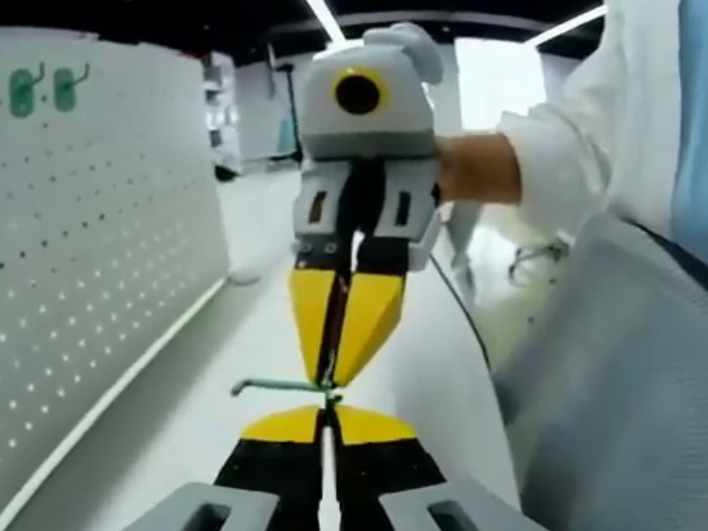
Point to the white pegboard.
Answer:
(25, 275)

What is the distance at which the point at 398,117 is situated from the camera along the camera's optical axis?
158 mm

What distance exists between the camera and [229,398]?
279mm

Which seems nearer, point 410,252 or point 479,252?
point 410,252

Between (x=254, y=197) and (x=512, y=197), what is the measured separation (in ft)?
3.555

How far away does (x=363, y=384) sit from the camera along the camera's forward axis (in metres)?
0.297

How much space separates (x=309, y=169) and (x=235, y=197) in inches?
45.97

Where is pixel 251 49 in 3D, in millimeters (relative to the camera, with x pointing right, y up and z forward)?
(-1560, 3438, 4186)

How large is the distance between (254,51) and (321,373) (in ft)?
18.253

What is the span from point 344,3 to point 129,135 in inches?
182.27

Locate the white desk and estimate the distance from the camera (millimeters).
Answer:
(209, 384), 296 millimeters

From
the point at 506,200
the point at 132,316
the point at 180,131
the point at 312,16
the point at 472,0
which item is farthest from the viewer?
the point at 312,16

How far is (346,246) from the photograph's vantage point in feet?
0.527

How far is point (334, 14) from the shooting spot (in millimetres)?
3654

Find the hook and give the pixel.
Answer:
(286,385)

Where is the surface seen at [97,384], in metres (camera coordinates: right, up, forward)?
(-0.254, -0.125, 0.238)

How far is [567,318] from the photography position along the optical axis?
9.03 inches

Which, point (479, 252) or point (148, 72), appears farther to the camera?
point (479, 252)

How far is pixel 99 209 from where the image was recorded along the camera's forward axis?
0.249 m

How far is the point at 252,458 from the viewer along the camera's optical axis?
0.067 meters
